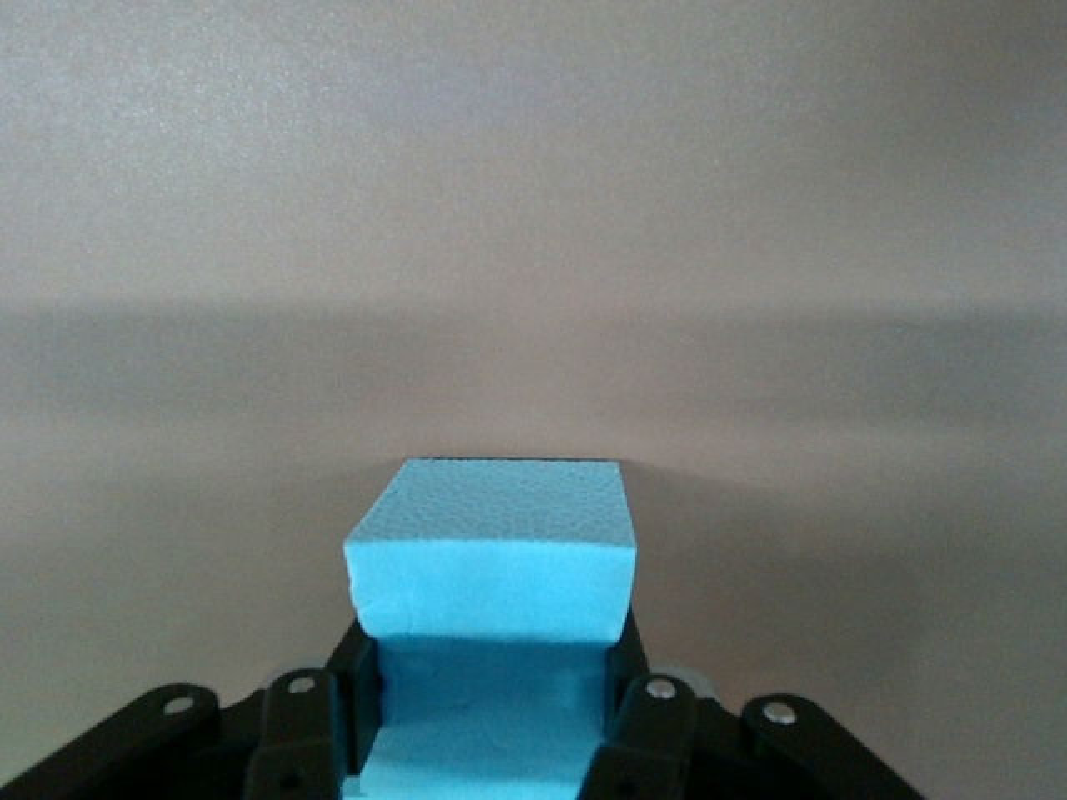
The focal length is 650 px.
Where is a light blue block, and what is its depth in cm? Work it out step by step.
Position in the image: (490, 567)
Edges: (367, 630), (621, 630)
Size in the image = 621 − 367 = 254 px
Physical size ≈ 5.3 cm
Distance from the camera = focal length × physical size / size in the image = 650 × 5.3 / 254 = 13.6 cm
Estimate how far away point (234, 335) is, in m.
0.175
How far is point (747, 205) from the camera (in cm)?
16.3
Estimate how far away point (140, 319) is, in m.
0.175
